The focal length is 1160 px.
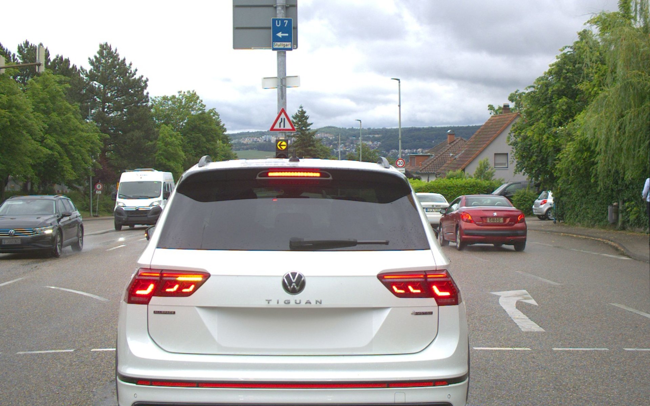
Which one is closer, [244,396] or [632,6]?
[244,396]

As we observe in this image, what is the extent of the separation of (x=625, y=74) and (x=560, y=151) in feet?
25.0

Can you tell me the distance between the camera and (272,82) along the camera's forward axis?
117ft

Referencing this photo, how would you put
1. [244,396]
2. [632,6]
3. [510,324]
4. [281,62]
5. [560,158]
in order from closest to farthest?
[244,396]
[510,324]
[281,62]
[632,6]
[560,158]

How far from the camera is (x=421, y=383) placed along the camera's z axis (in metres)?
5.35

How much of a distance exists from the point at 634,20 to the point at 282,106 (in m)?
10.8

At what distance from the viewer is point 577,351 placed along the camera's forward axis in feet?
35.7

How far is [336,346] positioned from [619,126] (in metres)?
29.8

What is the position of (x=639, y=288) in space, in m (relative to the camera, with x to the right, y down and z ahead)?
(4.94, 1.38, 18.08)

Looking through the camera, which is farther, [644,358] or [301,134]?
[301,134]

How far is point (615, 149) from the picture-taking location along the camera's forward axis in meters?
34.1

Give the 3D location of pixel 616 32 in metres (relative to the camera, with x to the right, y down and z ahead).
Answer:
(10.16, -5.71, 40.16)

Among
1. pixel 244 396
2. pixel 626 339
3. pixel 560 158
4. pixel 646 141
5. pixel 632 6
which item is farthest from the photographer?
pixel 560 158

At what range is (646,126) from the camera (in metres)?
32.6

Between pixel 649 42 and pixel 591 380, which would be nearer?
pixel 591 380

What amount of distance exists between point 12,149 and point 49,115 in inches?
119

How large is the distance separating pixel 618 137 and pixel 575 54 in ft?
48.9

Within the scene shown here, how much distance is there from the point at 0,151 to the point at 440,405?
64.7 meters

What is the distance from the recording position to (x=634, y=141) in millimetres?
34193

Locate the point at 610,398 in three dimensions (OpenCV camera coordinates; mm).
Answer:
(2131, 1467, 8590)

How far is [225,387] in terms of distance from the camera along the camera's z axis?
5.33 m

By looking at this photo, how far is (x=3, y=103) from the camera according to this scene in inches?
2483

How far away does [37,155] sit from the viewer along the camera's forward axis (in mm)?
68327
